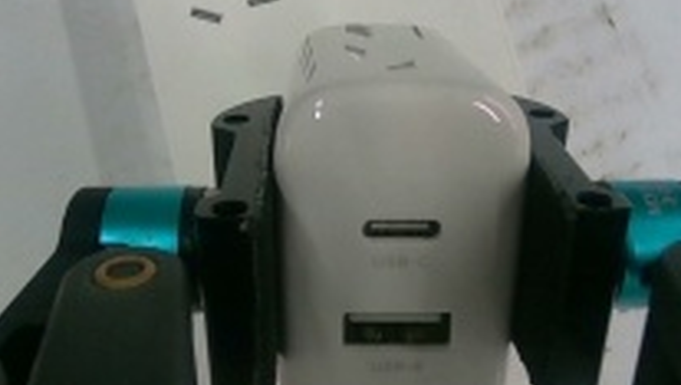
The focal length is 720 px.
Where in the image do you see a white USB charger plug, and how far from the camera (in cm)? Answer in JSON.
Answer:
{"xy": [386, 248], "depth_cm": 9.6}

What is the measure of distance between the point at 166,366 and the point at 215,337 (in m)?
0.025

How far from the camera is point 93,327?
0.066 meters

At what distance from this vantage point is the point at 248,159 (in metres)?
0.096

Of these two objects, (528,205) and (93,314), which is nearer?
(93,314)

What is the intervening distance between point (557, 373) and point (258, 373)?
3.7 cm

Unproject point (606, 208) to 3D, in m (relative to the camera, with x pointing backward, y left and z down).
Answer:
(-0.082, -0.030, 0.002)

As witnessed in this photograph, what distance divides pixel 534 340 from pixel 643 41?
0.142 m

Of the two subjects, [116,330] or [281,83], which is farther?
[281,83]

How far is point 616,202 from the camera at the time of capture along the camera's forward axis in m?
0.083

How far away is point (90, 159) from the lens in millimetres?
196

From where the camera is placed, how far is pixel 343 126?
0.300 feet

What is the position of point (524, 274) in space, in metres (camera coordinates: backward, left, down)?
(-0.097, -0.025, 0.011)

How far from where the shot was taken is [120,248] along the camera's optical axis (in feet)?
0.261

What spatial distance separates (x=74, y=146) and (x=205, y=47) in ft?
0.176

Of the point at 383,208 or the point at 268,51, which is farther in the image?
the point at 268,51

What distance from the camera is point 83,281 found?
7.3 centimetres

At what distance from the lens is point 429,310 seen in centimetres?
9.8
